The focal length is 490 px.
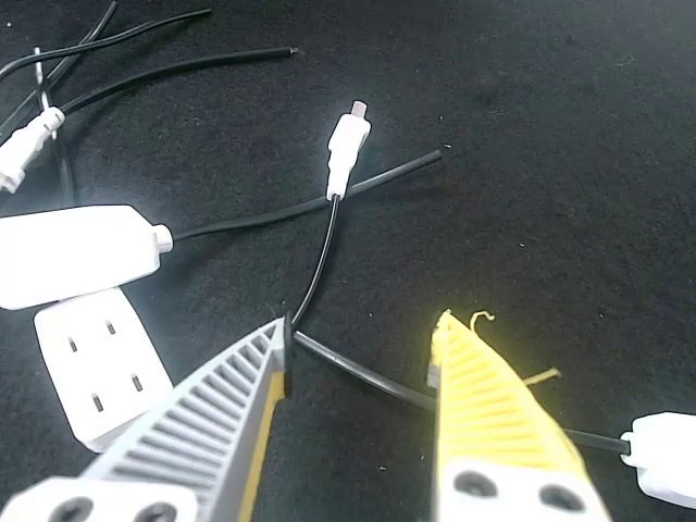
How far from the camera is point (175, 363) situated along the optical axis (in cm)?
17.8

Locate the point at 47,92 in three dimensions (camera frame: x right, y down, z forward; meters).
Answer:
(-0.130, -0.073, 0.224)

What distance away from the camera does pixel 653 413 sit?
0.199 meters

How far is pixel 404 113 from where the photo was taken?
267mm

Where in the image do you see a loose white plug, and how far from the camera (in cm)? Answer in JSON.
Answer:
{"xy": [348, 141], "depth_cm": 22.8}

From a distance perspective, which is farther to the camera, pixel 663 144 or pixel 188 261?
pixel 663 144

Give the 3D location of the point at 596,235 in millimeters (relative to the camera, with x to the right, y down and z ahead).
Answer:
(128, -9, 244)

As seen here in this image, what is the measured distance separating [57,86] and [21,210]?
69mm

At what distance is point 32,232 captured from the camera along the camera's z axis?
6.18 inches

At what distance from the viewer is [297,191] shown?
227 millimetres

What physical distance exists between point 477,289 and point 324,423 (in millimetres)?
89

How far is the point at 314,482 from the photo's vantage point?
0.166 metres

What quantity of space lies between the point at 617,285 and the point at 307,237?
14.5 cm

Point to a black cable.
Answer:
(359, 375)

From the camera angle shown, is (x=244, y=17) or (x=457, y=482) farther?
(x=244, y=17)

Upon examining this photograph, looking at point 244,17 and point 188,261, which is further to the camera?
point 244,17

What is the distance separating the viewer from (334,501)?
0.537 ft

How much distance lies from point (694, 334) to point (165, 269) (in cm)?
23.2

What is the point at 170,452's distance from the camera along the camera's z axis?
0.081m
